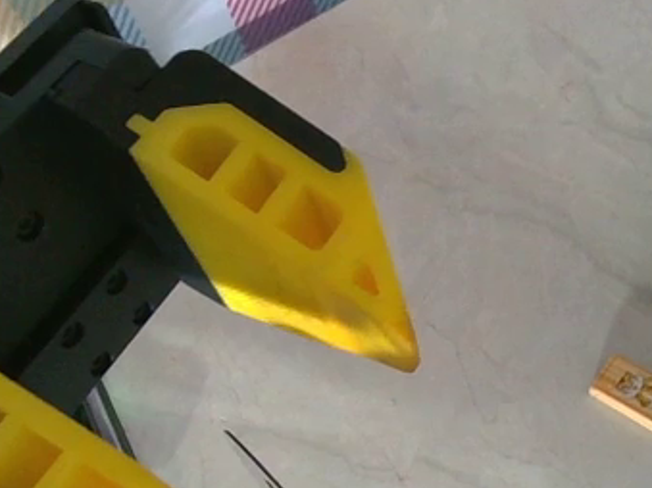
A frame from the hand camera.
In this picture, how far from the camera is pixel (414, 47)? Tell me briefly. Pixel (414, 47) is at a depth of 69.9 cm.
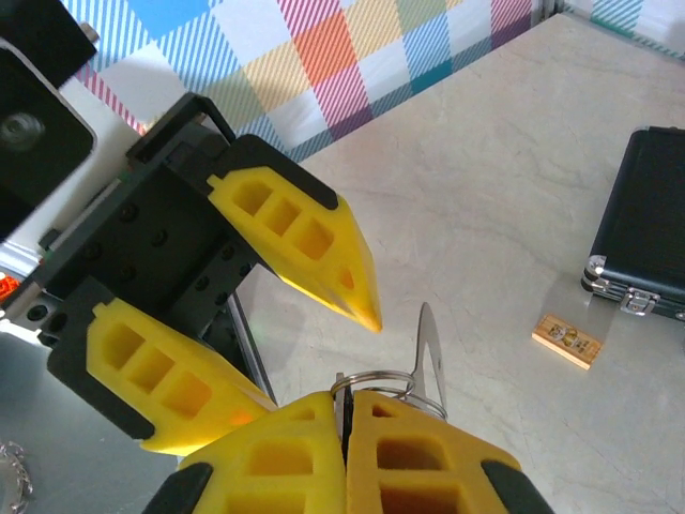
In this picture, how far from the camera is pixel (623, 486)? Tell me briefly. Pixel (623, 486) is at a depth of 36.1 cm.
